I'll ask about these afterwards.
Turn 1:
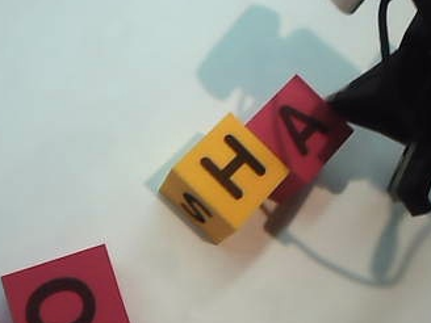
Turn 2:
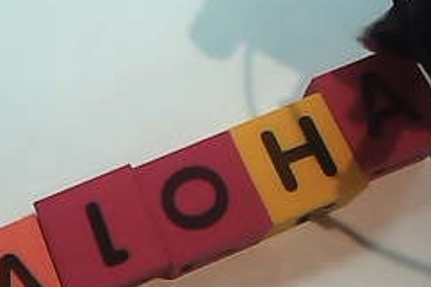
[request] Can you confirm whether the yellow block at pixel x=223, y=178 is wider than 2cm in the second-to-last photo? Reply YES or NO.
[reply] YES
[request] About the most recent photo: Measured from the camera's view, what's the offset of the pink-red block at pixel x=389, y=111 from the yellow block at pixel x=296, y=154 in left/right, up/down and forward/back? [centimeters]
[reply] right: 4.6cm, then up: 2.0cm, then forward: 0.5cm
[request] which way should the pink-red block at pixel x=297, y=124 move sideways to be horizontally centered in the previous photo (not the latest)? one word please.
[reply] left
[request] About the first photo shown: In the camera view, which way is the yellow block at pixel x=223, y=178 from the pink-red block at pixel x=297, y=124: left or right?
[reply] left
